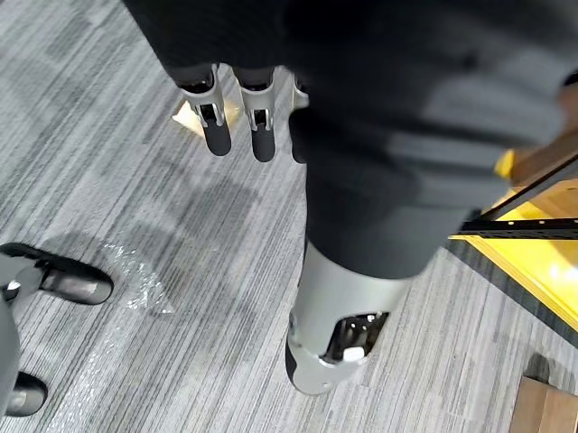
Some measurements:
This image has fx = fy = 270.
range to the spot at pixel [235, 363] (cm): 60.2
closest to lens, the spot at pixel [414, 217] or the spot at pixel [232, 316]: spot at pixel [414, 217]
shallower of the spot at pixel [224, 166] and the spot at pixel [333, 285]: spot at pixel [333, 285]
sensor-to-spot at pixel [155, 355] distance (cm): 56.4
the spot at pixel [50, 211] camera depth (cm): 55.1
